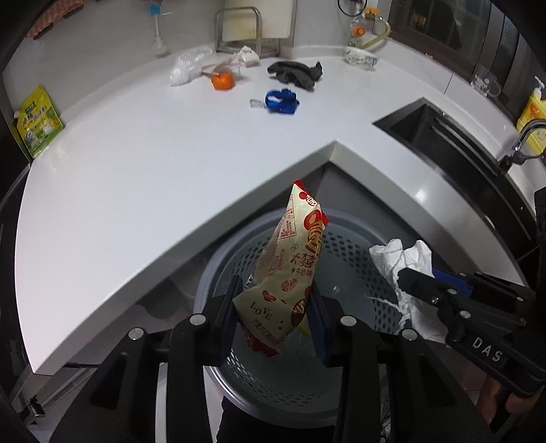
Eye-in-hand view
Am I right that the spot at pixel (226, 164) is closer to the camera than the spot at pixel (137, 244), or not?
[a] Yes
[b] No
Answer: b
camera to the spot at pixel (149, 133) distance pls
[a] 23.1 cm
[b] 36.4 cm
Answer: a
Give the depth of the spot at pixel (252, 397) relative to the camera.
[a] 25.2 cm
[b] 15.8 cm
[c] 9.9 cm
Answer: b
